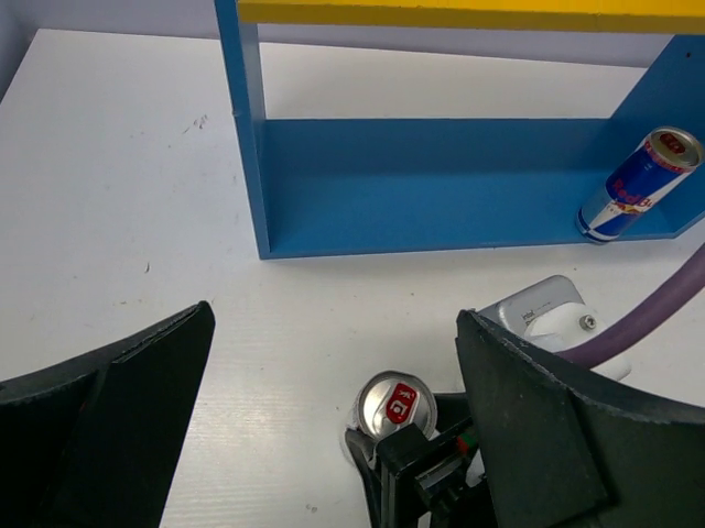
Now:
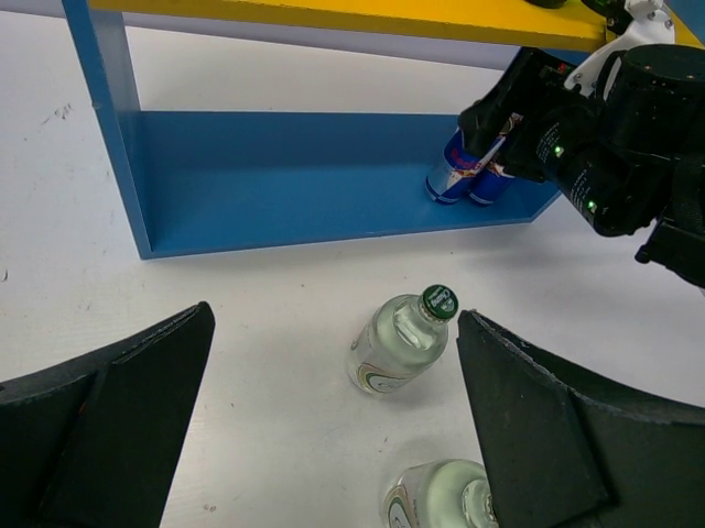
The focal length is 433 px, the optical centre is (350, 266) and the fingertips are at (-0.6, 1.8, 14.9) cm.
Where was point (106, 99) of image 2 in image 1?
[245, 107]
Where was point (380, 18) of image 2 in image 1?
[523, 13]
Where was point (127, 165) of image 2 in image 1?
[257, 169]
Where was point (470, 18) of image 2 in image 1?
[625, 7]
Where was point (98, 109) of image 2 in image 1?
[237, 116]
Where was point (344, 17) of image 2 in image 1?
[483, 14]
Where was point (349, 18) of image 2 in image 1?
[489, 15]
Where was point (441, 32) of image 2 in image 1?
[590, 25]
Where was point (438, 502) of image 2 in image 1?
out of view
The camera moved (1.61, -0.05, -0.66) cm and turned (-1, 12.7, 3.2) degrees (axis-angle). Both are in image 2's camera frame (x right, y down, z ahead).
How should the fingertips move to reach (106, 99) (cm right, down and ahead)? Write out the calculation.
Match in image 1: (245, 107)
Lens distortion: small, but the shift is too small to rely on once the turn is undone
Estimated depth ~ 27.3 cm
Right of the camera ~ -15.7 cm
Down from the camera ~ -10.7 cm
From the fingertips = (right, down, depth) - fingertips = (-15.7, -10.7, 27.3) - (-0.6, 1.8, 14.9) = (-15.1, -12.5, 12.4) cm
Between the fingers? no
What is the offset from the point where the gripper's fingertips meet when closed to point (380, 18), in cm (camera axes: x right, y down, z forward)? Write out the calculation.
Match in image 1: (523, 13)
Lens distortion: small
Corrected for the turn = (523, 13) rotated by (1, -12.7, -3.2) degrees = (407, 11)
Shift in x = 407 - 380 = 27 px
Pixels from centre = 407 - 350 = 57 px
Depth = (focal length * move right - pixels from centre * move ahead) / shift = (433 * 1.61 - 57 * (-0.66)) / 27 = (697.13 - (-37.62)) / 27 = 734.75 / 27 = 27.2 cm
Right of the camera ~ 1.9 cm
Down from the camera ~ -15.8 cm
From the fingertips = (right, down, depth) - fingertips = (1.9, -15.8, 27.2) - (-0.6, 1.8, 14.9) = (2.5, -17.6, 12.3) cm
Between the fingers? no
